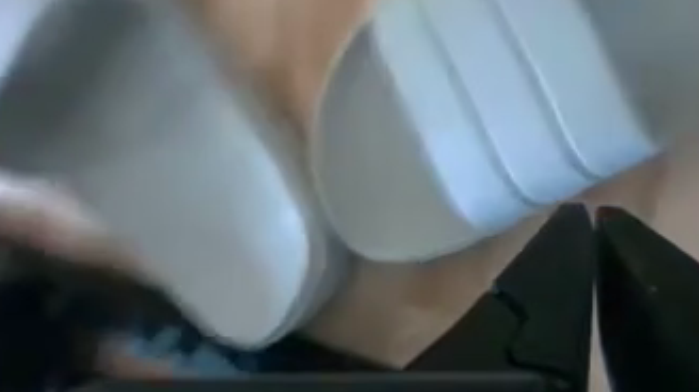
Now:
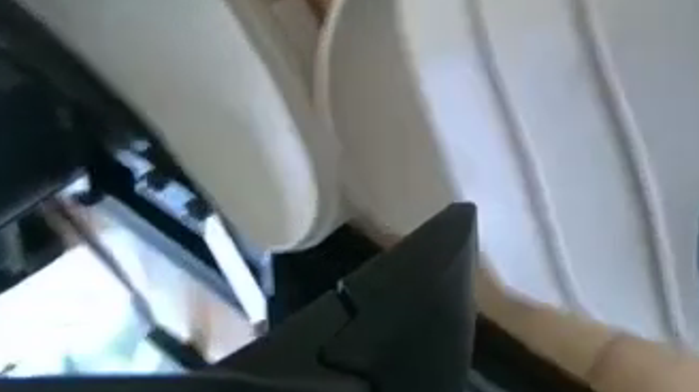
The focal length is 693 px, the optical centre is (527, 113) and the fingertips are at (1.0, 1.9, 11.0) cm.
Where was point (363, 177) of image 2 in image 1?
[357, 210]
